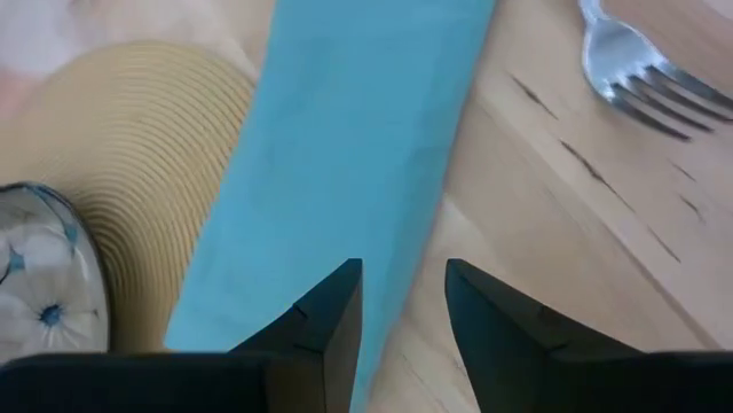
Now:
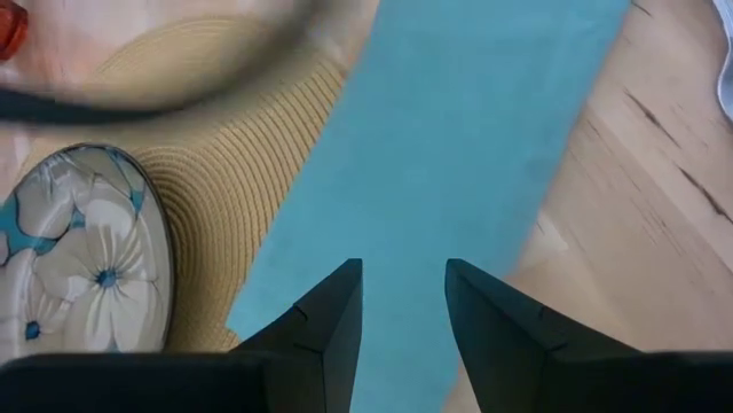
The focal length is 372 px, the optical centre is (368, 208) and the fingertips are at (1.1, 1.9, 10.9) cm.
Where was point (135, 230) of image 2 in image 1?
[72, 263]
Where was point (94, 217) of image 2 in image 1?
[32, 257]
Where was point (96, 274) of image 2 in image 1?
[40, 313]
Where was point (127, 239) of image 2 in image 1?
[65, 274]
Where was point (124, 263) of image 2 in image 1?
[65, 298]
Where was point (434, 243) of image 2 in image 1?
[349, 240]
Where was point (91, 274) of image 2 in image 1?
[35, 314]
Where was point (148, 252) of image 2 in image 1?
[85, 284]
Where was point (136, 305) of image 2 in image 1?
[81, 337]
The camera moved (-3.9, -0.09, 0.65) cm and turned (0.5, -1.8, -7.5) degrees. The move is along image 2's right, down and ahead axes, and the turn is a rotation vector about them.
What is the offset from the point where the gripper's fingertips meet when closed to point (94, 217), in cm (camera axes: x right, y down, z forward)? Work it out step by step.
Same point in image 1: (32, 257)
Lens distortion: small
With the camera's turn undone = (32, 257) rotated by (-0.5, 1.8, 7.5) degrees = (49, 217)
Parallax in x = 49 - 94 = -45 px
Pixels from centre = 49 - 368 = -319 px
Depth = (focal length × move right - pixels from centre × move ahead) / parallax = (372 × (-3.9) - (-319) × 0.65) / (-45) = (-1450.8 - (-207.35)) / (-45) = -1243.45 / (-45) = 27.6 cm
Right of the camera ≈ -20.6 cm
Down from the camera ≈ 0.7 cm
From the fingertips = (right, down, depth) - fingertips = (-20.6, 0.7, 27.6) - (1.1, 1.9, 10.9) = (-21.7, -1.2, 16.7) cm
Between the fingers? no
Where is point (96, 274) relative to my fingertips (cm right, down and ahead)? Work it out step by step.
Same point in image 1: (40, 313)
Lens distortion: small
With the camera's turn undone = (40, 313) rotated by (-0.5, 1.8, 7.5) degrees = (49, 272)
Parallax in x = 49 - 96 = -47 px
Pixels from centre = 49 - 368 = -319 px
Depth = (focal length × move right - pixels from centre × move ahead) / parallax = (372 × (-3.9) - (-319) × 0.65) / (-47) = (-1450.8 - (-207.35)) / (-47) = -1243.45 / (-47) = 26.5 cm
Right of the camera ≈ -19.6 cm
Down from the camera ≈ 4.8 cm
From the fingertips = (right, down, depth) - fingertips = (-19.6, 4.8, 26.5) - (1.1, 1.9, 10.9) = (-20.7, 2.9, 15.6) cm
Between the fingers? no
